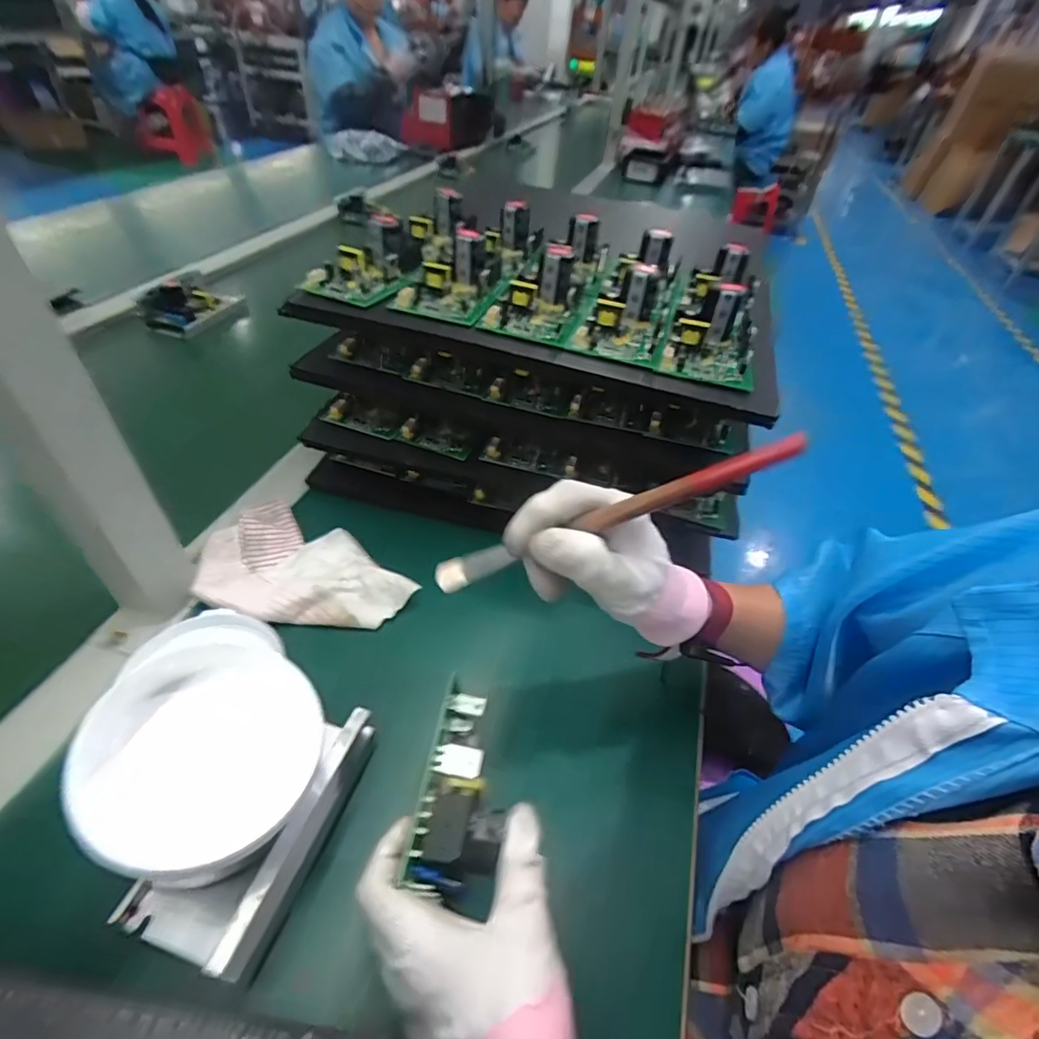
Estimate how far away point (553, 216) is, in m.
0.442
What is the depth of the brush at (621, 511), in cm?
26.2
